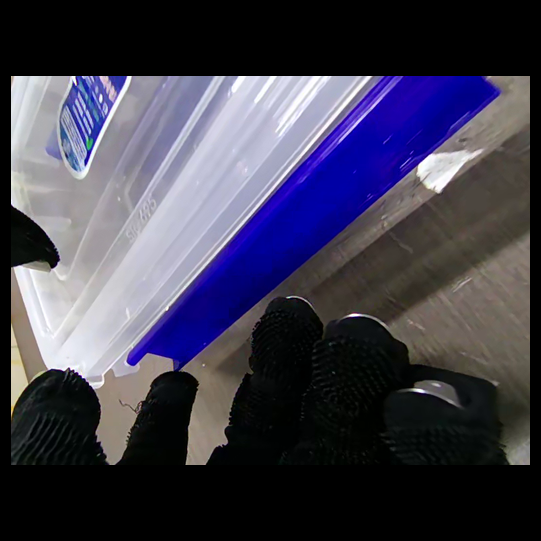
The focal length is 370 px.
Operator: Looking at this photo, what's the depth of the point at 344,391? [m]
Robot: 0.098 metres
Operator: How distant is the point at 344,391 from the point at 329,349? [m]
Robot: 0.011 metres
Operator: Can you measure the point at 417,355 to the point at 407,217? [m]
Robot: 0.045 metres
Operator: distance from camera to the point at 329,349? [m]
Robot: 0.101 metres
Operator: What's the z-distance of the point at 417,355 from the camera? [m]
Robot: 0.125 metres
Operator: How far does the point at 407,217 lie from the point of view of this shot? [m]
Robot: 0.127 metres
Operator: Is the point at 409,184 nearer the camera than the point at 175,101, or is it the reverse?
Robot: the point at 409,184
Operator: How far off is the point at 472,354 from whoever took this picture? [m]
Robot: 0.117 metres
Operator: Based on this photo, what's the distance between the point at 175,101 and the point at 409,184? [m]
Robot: 0.124 metres
